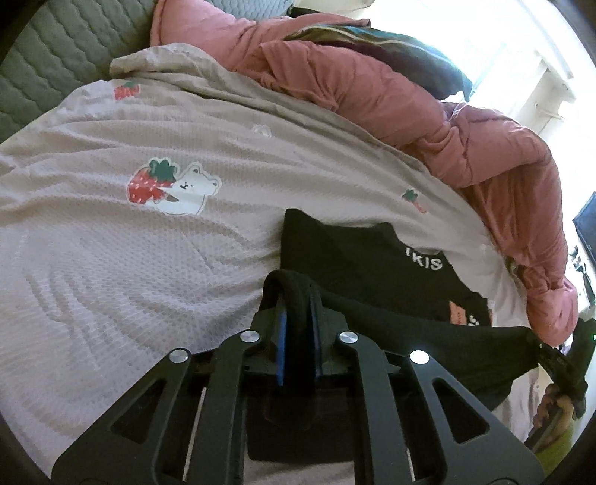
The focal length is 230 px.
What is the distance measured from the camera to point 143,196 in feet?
0.594

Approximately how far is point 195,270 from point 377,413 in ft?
0.530

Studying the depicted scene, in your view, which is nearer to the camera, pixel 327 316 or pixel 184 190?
pixel 327 316

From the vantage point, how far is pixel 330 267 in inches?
8.26

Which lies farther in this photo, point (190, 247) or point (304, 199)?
point (304, 199)

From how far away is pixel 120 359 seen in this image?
0.327 ft

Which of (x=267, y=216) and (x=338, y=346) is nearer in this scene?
(x=338, y=346)

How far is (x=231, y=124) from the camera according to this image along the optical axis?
0.315 m

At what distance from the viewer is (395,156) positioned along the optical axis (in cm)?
46.2

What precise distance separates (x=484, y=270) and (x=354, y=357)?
0.549 metres

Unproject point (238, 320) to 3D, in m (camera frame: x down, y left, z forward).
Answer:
(0.061, 0.044, 0.161)

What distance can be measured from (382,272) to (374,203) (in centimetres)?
13.4

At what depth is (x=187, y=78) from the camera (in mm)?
319

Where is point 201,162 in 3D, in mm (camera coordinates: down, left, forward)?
(-87, 110, 235)

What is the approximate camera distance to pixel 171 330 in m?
0.131

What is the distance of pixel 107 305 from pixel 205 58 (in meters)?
0.471

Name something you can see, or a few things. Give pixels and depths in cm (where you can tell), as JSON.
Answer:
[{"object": "bunched pink quilt", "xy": [410, 97], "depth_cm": 40.4}, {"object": "small black garment", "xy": [358, 257], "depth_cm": 23.7}, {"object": "pale pink sheet", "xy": [149, 261], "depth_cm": 15.3}, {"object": "dark patterned cloth", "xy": [391, 49]}]

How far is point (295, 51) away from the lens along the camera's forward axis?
1.112 feet
